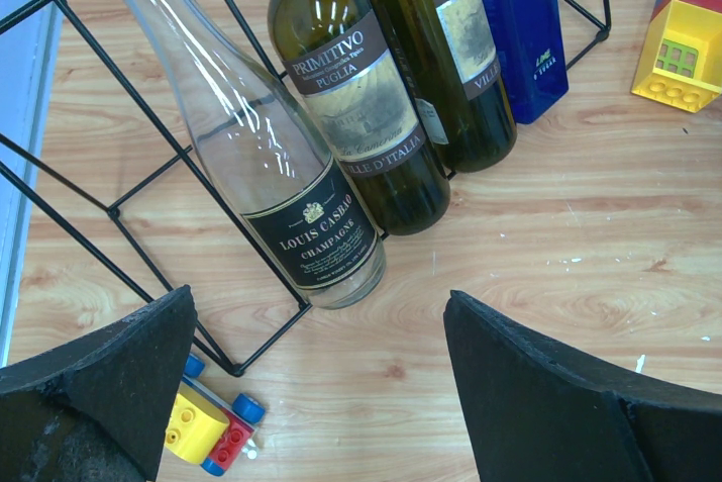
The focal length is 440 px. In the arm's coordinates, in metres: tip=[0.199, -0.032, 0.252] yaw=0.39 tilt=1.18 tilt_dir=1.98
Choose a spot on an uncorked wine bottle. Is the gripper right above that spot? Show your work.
Uncorked wine bottle: pixel (438, 29)
Where the gripper would land: (329, 346)
Gap right in the picture ≈ 0.079 m
Gap up in the picture ≈ 0.210 m
Picture right, in the arm's axes = (cos(yaw), sin(yaw)) = (cos(0.39), sin(0.39)) = (0.925, 0.380)
Picture up, in the arm's axes = (-sin(yaw), cos(yaw)) = (-0.380, 0.925)
Move = gap right × picture right + gap up × picture up = 0.079 × (0.925, 0.380) + 0.210 × (-0.380, 0.925) = (-0.007, 0.224) m
New position = tip + move = (0.199, -0.032) + (-0.007, 0.224) = (0.192, 0.192) m
Distance to move = √((-0.007)² + 0.224²) = 0.224 m
Lined up (within 0.02 m)? 0.224 ≥ 0.02, so no
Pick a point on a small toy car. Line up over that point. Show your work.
Small toy car: pixel (212, 426)
Where the gripper would land: (329, 346)
Gap right in the picture ≈ -0.076 m
Gap up in the picture ≈ -0.059 m
Picture right, in the arm's axes = (cos(yaw), sin(yaw)) = (cos(0.39), sin(0.39)) = (0.925, 0.380)
Picture up, in the arm's axes = (-sin(yaw), cos(yaw)) = (-0.380, 0.925)
Move = gap right × picture right + gap up × picture up = -0.076 × (0.925, 0.380) + (-0.059) × (-0.380, 0.925) = (-0.048, -0.083) m
New position = tip + move = (0.199, -0.032) + (-0.048, -0.083) = (0.151, -0.115) m
Distance to move = √((-0.048)² + (-0.083)²) = 0.096 m
Already lined up (within 0.02 m)? 0.096 ≥ 0.02, so no
